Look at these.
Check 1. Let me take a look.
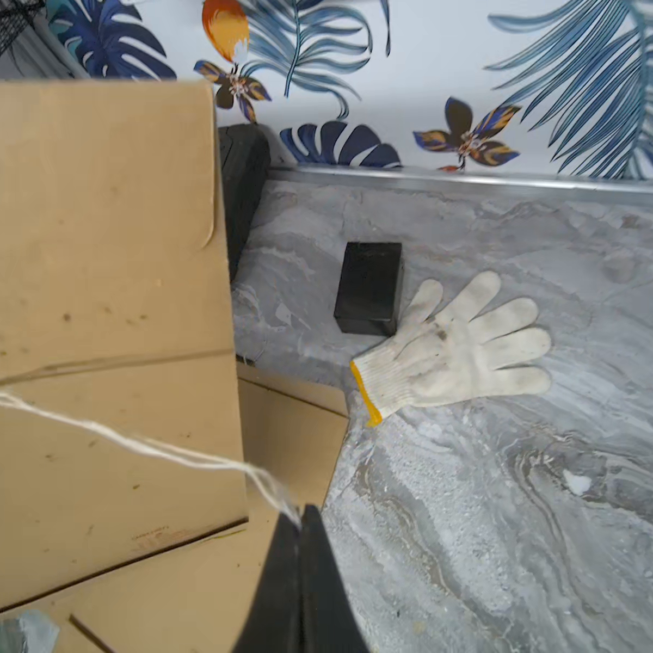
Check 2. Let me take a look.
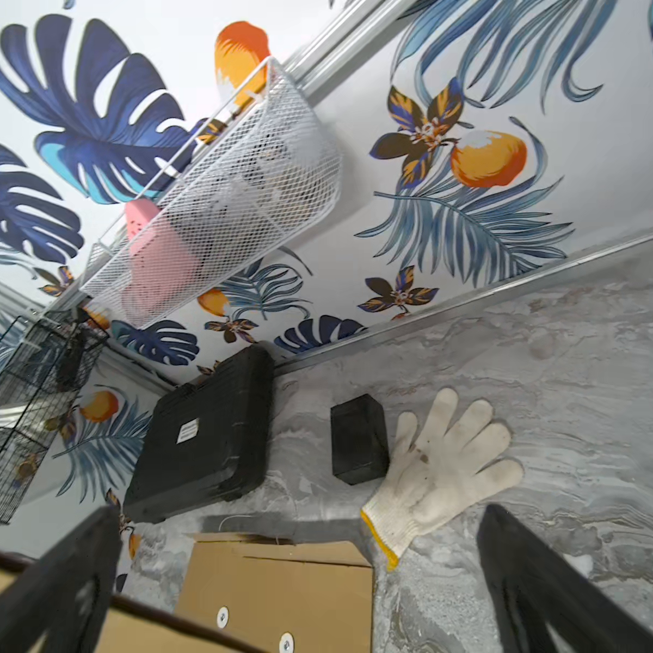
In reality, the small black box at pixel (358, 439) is 8.2 centimeters wide.
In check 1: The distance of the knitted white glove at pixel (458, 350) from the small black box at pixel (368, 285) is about 12.3 centimeters.
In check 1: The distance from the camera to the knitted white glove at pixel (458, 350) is 41.3 centimeters.
